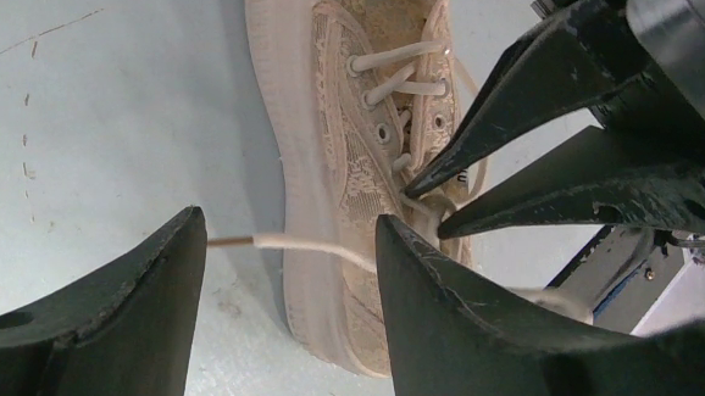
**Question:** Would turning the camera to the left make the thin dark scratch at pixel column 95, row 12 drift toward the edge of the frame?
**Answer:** no

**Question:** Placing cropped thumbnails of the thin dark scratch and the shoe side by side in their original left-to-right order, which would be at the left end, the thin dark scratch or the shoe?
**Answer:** the thin dark scratch

